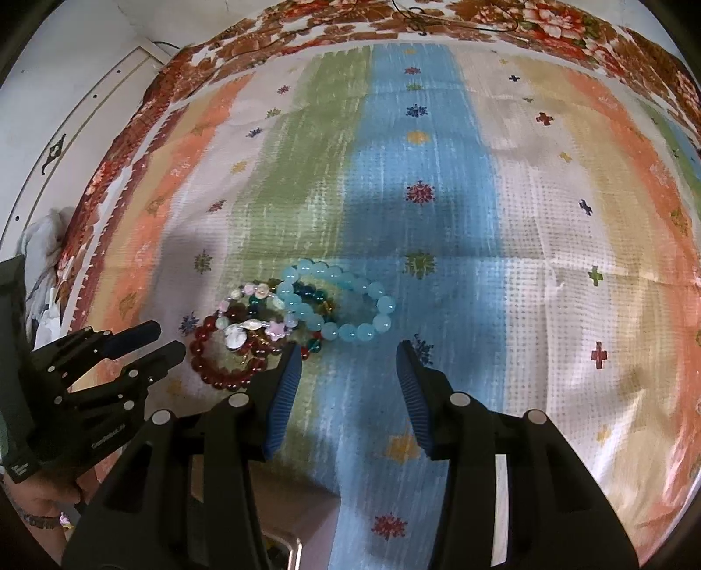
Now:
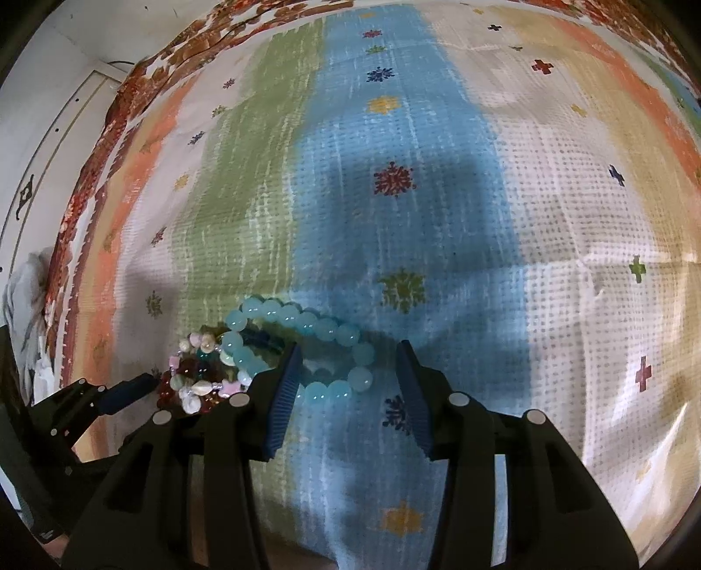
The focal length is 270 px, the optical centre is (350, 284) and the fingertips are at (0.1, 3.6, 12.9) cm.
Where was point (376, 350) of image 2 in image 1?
[396, 303]
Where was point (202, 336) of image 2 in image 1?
[258, 286]
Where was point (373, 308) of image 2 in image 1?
[397, 273]
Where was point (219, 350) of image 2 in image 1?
[273, 296]
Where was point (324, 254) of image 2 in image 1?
[365, 236]
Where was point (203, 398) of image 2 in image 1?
[250, 333]
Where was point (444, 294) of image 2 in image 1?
[448, 269]
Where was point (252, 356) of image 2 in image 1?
[300, 302]
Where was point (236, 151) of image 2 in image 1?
[295, 150]
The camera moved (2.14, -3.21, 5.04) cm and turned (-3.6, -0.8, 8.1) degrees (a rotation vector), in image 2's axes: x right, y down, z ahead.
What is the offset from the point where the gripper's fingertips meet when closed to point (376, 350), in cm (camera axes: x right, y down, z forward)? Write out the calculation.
In image 1: (396, 303)
Lens distortion: small
With the camera's turn undone = (396, 303) rotated by (3.6, 0.8, -8.1) degrees = (401, 279)
Parallax in y = 279 - 350 = -71 px
Pixels from centre = 279 - 284 = -5 px
Depth = (focal length × move down - pixels from centre × move ahead) / parallax = (270 × (-3.21) - (-5) × 5.04) / (-71) = (-866.7 - (-25.2)) / (-71) = -841.5 / (-71) = 11.9 cm
Right of the camera = (x - centre x) × depth / focal length = (376 - 350) × 11.9 / 270 = 1.1 cm
Down from the camera = (y - centre y) × depth / focal length = (350 - 284) × 11.9 / 270 = 2.9 cm
Offset = (right, down, depth) - fingertips = (1.1, 2.9, 11.9) - (0.1, 3.6, 12.9) = (1.0, -0.7, -1.0) cm
Would the fingertips close on that exact spot? yes
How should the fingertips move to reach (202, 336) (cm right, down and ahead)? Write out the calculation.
In image 1: (258, 286)
Lens distortion: too large to triangulate
Depth ≈ 14.0 cm
Right of the camera ≈ -8.7 cm
Down from the camera ≈ 3.1 cm
Offset = (right, down, depth) - fingertips = (-8.7, 3.1, 14.0) - (0.1, 3.6, 12.9) = (-8.8, -0.5, 1.1) cm
Would the fingertips close on that exact spot? no
